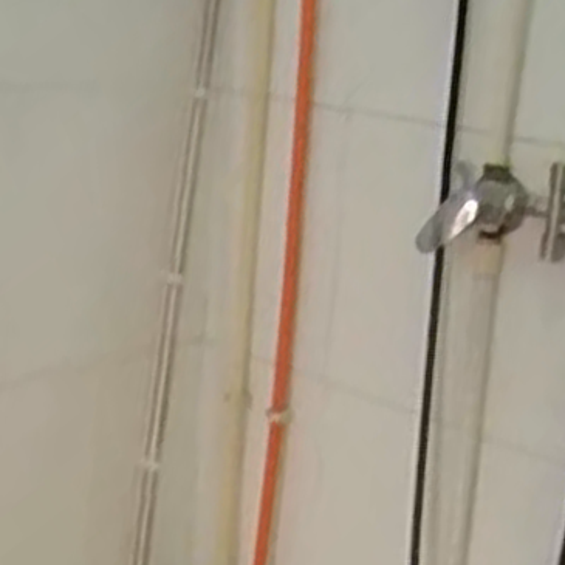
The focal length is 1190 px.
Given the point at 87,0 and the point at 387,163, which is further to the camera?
the point at 87,0

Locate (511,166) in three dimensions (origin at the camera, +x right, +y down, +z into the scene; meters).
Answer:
(0.266, -0.135, 1.368)

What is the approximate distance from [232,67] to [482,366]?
51.9cm

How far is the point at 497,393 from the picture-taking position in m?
1.450

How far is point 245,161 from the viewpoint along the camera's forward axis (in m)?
1.600

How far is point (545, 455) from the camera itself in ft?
4.736

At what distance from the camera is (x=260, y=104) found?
1.576m

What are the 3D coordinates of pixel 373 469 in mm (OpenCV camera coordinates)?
(120, 245, 1566)

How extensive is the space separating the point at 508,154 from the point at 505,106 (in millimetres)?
56

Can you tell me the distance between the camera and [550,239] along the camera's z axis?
135.9cm

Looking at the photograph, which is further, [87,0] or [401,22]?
[87,0]

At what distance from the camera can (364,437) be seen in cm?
156.9

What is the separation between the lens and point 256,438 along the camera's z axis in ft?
5.511

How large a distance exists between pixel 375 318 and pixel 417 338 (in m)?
0.067

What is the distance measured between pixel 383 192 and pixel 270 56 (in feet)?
0.808

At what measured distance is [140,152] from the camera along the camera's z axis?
5.394 ft

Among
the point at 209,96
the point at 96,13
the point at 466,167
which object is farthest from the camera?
the point at 96,13

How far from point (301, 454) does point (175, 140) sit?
46.7 centimetres

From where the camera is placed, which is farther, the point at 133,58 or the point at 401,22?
the point at 133,58

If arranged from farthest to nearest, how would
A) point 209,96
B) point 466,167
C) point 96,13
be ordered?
point 96,13
point 209,96
point 466,167

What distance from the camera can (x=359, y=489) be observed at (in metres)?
1.582

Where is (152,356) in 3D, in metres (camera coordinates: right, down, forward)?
(-0.178, 0.102, 1.635)

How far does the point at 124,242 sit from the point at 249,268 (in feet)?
0.595
